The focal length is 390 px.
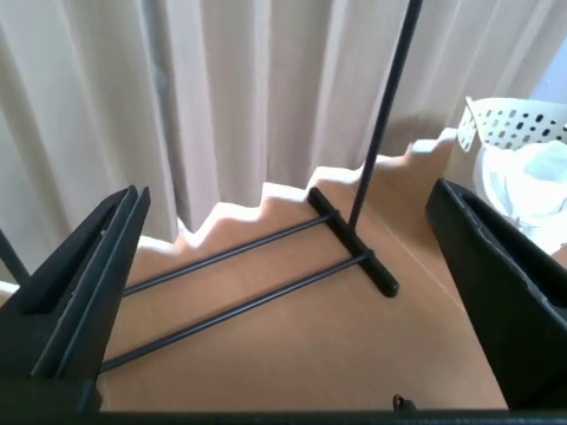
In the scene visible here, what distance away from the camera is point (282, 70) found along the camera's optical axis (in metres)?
0.94

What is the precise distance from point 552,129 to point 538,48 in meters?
0.43

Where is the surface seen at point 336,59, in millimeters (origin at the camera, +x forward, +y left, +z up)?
(1014, -135, 398)

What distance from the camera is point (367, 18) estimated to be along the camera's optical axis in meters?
0.95

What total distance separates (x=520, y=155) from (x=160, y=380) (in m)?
0.91

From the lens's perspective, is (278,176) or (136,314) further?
(278,176)

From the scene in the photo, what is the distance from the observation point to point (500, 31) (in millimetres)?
1205

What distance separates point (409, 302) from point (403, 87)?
625 mm

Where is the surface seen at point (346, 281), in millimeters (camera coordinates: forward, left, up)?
(1028, -164, -181)

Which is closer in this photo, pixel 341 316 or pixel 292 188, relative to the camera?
pixel 341 316

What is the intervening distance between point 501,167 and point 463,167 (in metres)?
0.14

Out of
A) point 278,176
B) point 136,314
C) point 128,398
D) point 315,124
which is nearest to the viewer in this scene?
point 128,398

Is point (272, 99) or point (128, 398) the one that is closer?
point (128, 398)

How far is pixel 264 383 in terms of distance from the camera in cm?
83.1

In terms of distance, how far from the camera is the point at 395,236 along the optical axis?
3.771 ft

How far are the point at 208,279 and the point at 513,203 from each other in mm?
716

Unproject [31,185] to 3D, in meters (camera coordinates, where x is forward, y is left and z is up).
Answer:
(0.765, 0.521, 0.055)

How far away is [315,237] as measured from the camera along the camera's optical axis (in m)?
1.12

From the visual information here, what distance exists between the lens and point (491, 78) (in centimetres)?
136.0

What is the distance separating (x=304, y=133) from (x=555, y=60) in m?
1.01

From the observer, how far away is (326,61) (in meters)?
0.91

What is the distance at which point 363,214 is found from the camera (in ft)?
3.95

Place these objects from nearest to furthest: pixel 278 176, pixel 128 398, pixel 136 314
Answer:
pixel 128 398
pixel 136 314
pixel 278 176
